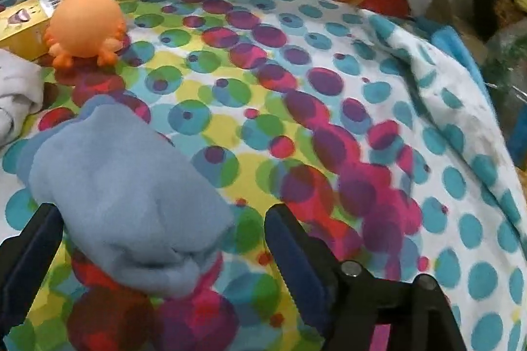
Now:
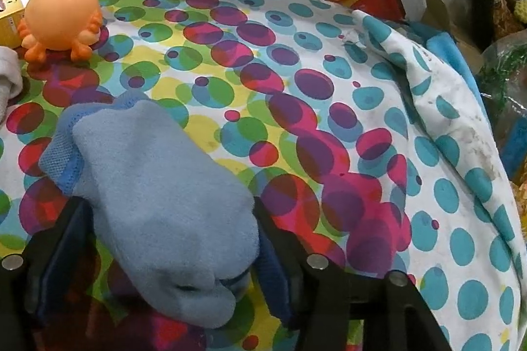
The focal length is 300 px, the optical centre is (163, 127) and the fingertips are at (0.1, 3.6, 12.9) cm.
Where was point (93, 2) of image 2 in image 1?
[116, 10]
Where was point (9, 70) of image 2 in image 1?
[26, 88]
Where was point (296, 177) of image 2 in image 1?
[312, 168]
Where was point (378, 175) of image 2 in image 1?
[388, 164]
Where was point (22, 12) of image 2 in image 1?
[47, 22]
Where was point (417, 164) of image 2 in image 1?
[425, 154]
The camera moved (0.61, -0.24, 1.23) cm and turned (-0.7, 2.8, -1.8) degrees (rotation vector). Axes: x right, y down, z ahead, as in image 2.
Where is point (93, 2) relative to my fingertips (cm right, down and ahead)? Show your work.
Same point in image 1: (116, 10)
Lens distortion: too large to triangulate
Depth ≈ 17.0 cm
Right of the camera ≈ -4.3 cm
Down from the camera ≈ -7.7 cm
Offset = (right, down, depth) - fingertips = (-4.3, -7.7, 17.0) - (0.1, 3.6, 12.9) = (-4.4, -11.3, 4.1) cm
Would closing now pinch that exact spot? no
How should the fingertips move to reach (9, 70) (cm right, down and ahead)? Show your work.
Same point in image 1: (26, 88)
Lens distortion: too large to triangulate
Depth ≈ 15.4 cm
Right of the camera ≈ -8.8 cm
Down from the camera ≈ -3.3 cm
Offset = (right, down, depth) - fingertips = (-8.8, -3.3, 15.4) - (0.1, 3.6, 12.9) = (-8.9, -6.9, 2.5) cm
Would closing now pinch that exact spot? no
